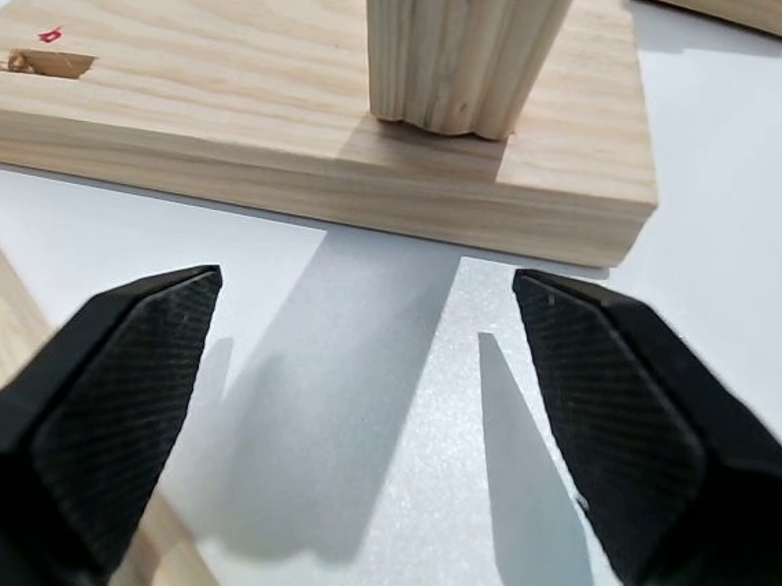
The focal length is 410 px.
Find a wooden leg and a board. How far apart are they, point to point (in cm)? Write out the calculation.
Wooden leg: pixel (469, 3), depth ≈ 8.4 cm
Board: pixel (195, 74), depth ≈ 13.3 cm
Offset in the image plane ≈ 7.6 cm
Depth offset = 13.3 - 8.4 = 4.9 cm
Distance = √(offset in the image plane² + depth offset²) = √(7.6² + 4.9²) = 9.0 cm
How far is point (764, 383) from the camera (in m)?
0.103
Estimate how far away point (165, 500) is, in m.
0.095
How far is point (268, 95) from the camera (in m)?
0.127
